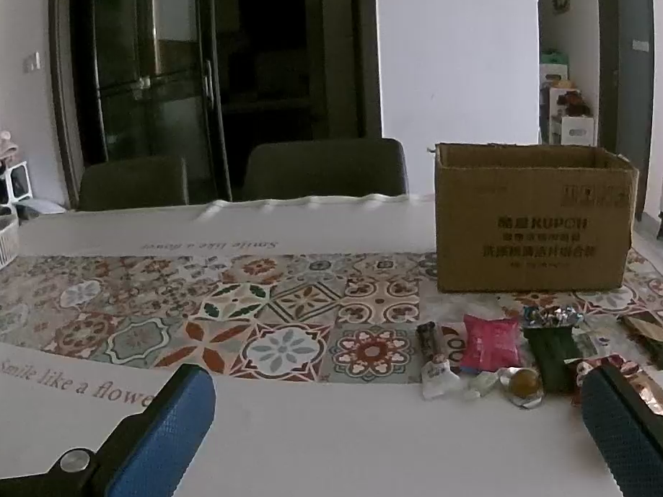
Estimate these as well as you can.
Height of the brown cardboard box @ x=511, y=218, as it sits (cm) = 15.2
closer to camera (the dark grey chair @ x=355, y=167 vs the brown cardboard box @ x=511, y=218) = brown cardboard box
